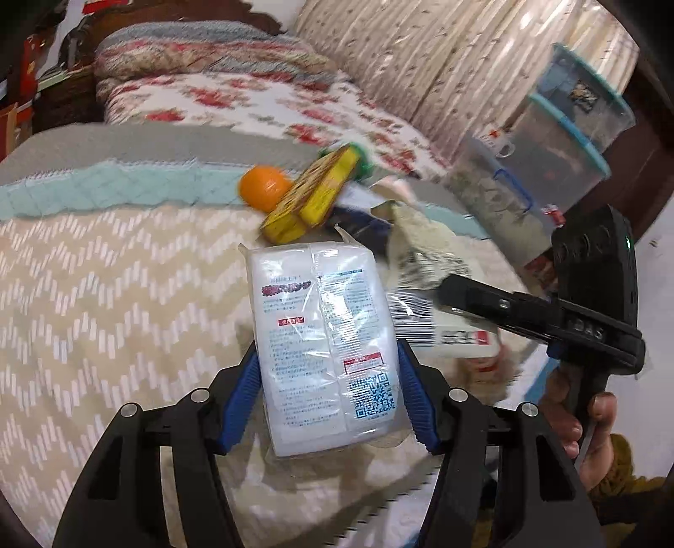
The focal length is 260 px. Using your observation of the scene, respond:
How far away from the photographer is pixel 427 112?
3.961 feet

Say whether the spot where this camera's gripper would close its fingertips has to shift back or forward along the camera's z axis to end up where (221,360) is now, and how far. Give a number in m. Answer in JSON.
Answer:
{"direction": "forward", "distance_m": 0.020}

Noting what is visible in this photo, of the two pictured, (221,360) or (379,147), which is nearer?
(221,360)

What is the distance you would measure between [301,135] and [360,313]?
68.7cm

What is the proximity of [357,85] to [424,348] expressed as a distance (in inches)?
74.76

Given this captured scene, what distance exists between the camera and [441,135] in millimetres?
1220

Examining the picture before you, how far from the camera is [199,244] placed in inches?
7.65

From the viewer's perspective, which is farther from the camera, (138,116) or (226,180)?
(138,116)

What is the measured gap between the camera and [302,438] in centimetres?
8.6

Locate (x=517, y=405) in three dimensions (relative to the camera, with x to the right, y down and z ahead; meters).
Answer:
(0.260, 0.170, 0.260)

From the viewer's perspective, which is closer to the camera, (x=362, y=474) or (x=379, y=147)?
(x=362, y=474)

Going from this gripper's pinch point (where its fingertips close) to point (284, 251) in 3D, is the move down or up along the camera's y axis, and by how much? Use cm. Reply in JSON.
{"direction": "up", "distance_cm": 5.0}

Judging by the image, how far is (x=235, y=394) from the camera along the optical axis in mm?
78

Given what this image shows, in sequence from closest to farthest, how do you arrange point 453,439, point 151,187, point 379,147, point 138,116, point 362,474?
1. point 453,439
2. point 362,474
3. point 151,187
4. point 138,116
5. point 379,147

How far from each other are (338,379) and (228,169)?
286 millimetres

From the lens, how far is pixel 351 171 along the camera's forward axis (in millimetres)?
248

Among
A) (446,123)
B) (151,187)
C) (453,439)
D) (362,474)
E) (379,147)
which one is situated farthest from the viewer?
(446,123)

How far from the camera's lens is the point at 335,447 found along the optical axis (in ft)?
0.285

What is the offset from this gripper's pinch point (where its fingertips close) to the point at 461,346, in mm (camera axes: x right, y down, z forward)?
(80, 3, 10)

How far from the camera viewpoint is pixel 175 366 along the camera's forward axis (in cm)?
13.2

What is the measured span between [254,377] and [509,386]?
1.145 ft

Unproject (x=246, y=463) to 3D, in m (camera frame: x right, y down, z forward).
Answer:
(-0.049, 0.106, 0.119)

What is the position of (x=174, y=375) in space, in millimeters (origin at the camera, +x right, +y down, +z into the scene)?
(-95, 56, 129)

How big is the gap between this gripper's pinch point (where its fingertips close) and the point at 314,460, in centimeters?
8.0

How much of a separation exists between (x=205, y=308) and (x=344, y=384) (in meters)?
0.118

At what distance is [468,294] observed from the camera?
134 millimetres

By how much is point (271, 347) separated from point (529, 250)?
86.4 cm
